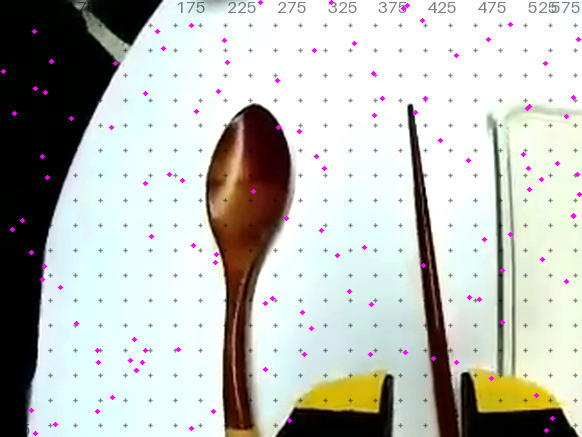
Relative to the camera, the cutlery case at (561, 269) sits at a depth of 115 millimeters.
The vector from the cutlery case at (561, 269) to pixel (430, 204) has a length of 58 millimeters.
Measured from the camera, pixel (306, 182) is 162 millimeters away.
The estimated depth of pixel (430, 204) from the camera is 142 millimeters.
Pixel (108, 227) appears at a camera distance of 191 millimeters.
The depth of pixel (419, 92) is 162 millimeters.
